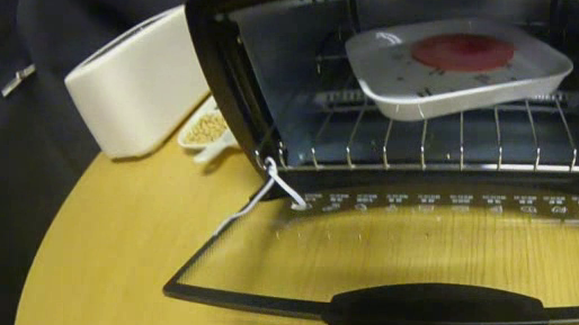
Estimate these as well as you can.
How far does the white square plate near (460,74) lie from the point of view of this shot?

21.5 centimeters from the camera.

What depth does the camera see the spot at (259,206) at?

Close to 32.1 centimeters.

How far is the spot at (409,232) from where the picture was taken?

The spot at (409,232) sits about 24.7 centimeters away.

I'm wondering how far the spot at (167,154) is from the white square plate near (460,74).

Around 38.1 centimeters.

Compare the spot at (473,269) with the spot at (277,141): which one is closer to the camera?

Closer: the spot at (473,269)

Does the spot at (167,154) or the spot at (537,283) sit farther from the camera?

The spot at (167,154) is the more distant one.

